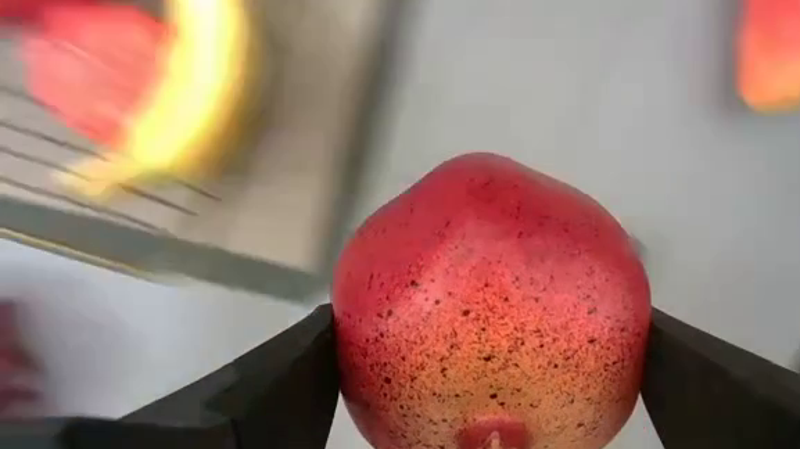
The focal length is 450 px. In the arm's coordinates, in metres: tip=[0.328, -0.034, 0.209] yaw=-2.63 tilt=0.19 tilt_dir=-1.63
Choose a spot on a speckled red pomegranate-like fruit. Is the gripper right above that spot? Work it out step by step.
Speckled red pomegranate-like fruit: at (488, 320)
Going straight down, the gripper lands at: (489, 326)
Offset right in the picture ≈ -0.007 m
Offset up in the picture ≈ 0.013 m
Picture right, in the arm's axes = (cos(yaw), sin(yaw)) = (cos(-2.63), sin(-2.63)) = (-0.872, -0.490)
Picture up, in the arm's axes = (-sin(yaw), cos(yaw)) = (0.490, -0.872)
Move = offset right · picture right + offset up · picture up = -0.007 · (-0.872, -0.490) + 0.013 · (0.490, -0.872) = (0.012, -0.008) m
Goal = tip + move = (0.328, -0.034) + (0.012, -0.008) = (0.340, -0.042) m
Distance to move = √(0.012² + (-0.008)²) = 0.014 m
Lined up (within 0.02 m)? 0.014 < 0.02, so yes
